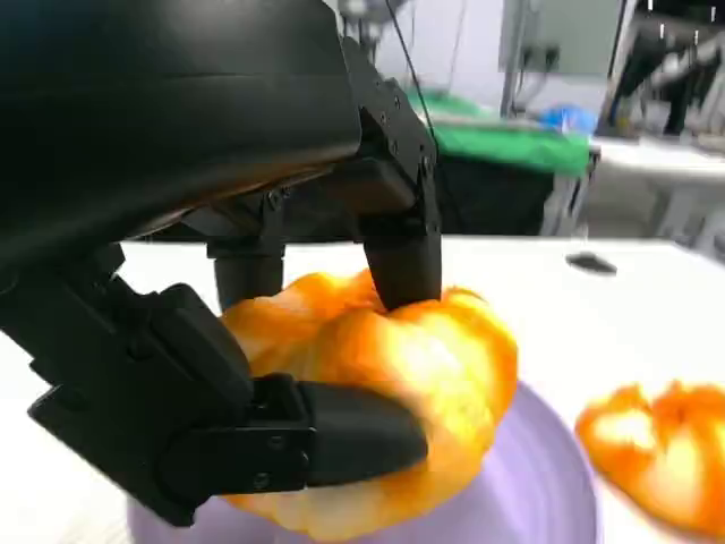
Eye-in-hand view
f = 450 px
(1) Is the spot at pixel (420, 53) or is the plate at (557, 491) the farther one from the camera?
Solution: spot at pixel (420, 53)
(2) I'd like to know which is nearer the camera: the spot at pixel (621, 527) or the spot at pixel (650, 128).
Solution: spot at pixel (621, 527)
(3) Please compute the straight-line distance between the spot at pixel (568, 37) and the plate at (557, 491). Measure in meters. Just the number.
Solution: 1.39
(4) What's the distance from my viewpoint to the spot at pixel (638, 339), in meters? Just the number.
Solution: 0.38
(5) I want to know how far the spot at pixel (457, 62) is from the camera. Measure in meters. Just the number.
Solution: 2.12
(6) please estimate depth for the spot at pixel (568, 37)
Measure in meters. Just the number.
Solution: 1.25
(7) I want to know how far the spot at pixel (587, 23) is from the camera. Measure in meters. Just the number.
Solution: 1.17
